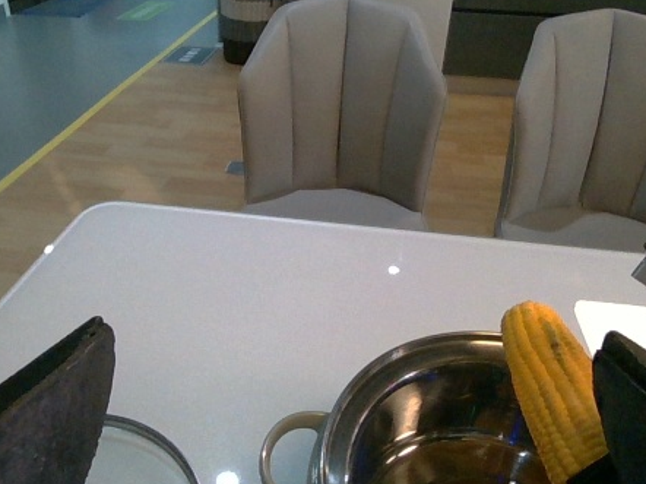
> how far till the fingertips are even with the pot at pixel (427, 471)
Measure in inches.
7.5 inches
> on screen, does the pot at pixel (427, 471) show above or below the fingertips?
below
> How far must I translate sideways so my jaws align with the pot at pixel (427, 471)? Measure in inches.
3.3 inches right
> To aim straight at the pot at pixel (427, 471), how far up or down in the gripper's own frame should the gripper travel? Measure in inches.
11.5 inches down
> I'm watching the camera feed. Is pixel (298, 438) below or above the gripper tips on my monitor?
below
